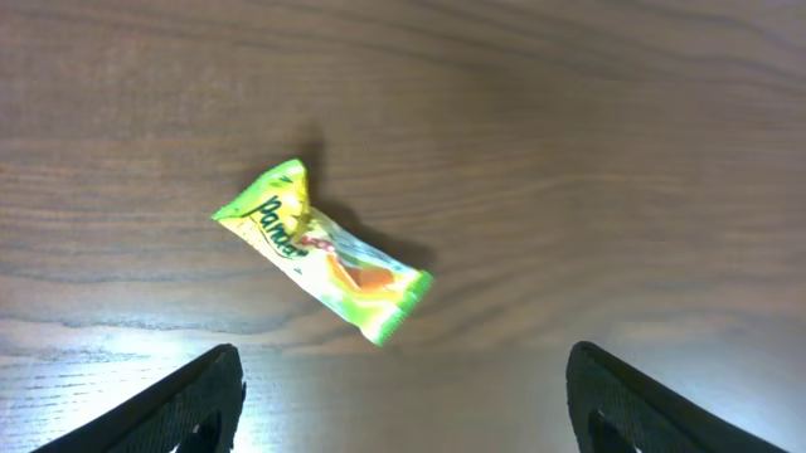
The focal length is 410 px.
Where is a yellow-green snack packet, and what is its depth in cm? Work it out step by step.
Position in the image: (370, 288)
Opposite edges: (250, 185), (410, 310)
Span in the image = √((410 - 250)² + (310 - 185)²) = 203 px
Real span ≈ 12.0 cm
Depth = focal length · real span / span in the image = 410 · 12.0 / 203 = 24.2 cm
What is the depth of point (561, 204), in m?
0.29
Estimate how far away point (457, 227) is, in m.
0.27
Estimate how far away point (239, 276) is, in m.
0.25
